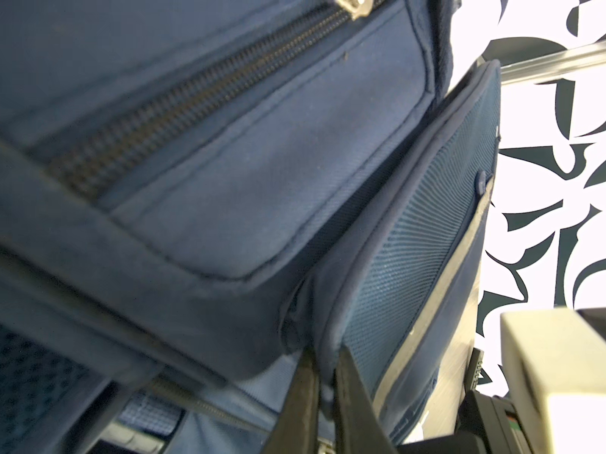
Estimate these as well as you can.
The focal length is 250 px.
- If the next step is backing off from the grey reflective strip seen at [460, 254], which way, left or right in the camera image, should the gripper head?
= left
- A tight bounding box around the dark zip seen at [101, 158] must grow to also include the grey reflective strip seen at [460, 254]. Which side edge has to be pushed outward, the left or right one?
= right
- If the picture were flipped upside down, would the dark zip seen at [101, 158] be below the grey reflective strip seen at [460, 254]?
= yes
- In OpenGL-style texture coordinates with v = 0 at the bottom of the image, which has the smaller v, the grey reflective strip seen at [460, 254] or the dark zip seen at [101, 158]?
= the grey reflective strip
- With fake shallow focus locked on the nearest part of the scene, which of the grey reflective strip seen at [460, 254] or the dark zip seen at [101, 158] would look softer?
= the grey reflective strip
